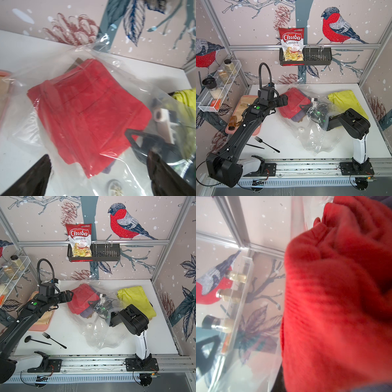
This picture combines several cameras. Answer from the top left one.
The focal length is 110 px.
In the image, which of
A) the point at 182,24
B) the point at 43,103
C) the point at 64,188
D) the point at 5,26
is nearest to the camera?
the point at 43,103

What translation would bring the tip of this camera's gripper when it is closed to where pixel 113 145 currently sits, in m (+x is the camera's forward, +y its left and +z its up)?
(0.143, -0.031, -0.048)

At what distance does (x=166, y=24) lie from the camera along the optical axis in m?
0.489

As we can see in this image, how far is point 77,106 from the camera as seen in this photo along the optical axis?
271mm

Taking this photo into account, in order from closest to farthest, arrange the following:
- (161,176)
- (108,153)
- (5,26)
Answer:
1. (161,176)
2. (108,153)
3. (5,26)

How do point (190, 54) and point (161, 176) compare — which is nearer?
point (161, 176)

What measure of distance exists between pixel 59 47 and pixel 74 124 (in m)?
0.338

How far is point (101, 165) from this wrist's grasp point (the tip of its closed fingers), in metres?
0.149

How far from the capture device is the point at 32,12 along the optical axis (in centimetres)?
38.8

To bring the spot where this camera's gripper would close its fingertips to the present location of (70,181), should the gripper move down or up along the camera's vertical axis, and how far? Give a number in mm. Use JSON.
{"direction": "down", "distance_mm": 160}

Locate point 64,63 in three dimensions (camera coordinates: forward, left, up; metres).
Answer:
(0.430, 0.129, 0.127)

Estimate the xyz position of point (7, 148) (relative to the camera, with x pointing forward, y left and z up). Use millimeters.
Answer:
(282, 228, -118)

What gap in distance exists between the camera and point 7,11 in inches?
14.76

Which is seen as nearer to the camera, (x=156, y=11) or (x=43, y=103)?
(x=43, y=103)

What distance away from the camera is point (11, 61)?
365 mm

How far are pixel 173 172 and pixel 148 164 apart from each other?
2.6 cm

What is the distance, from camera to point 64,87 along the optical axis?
0.297 m

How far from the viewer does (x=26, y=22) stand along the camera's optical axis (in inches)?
16.17

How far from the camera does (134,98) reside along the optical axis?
0.989 feet

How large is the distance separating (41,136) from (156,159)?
31.3cm

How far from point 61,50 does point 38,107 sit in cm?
27.3

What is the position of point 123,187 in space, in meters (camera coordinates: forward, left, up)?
(0.338, -0.078, -0.256)

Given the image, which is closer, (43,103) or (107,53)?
(43,103)

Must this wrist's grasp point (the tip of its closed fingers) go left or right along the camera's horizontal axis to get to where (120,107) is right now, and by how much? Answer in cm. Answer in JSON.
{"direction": "right", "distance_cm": 5.6}

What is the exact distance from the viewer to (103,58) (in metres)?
0.514

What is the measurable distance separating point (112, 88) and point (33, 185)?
26.8 centimetres

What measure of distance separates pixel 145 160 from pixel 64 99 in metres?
0.236
